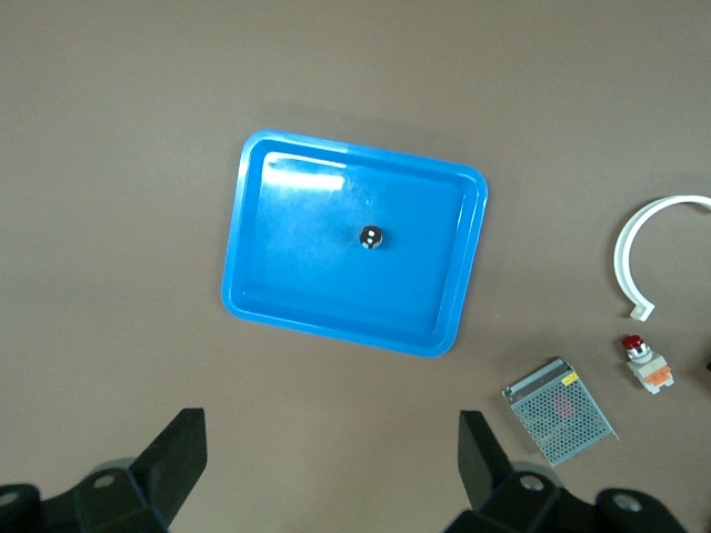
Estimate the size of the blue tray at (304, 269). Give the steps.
Real span ≈ 33.3 cm
Opposite edges: (232, 219), (471, 266)
Apparent span = √((471 - 232)² + (266 - 219)²) = 244 px
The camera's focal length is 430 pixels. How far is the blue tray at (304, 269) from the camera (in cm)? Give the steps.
Depth = focal length × real span / apparent span = 430 × 33.3 / 244 = 58.7 cm
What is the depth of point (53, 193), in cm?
63.0
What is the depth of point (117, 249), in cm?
63.6
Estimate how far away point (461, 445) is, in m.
0.147
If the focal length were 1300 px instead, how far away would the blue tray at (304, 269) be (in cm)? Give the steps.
Depth = focal length × real span / apparent span = 1300 × 33.3 / 244 = 177.4 cm
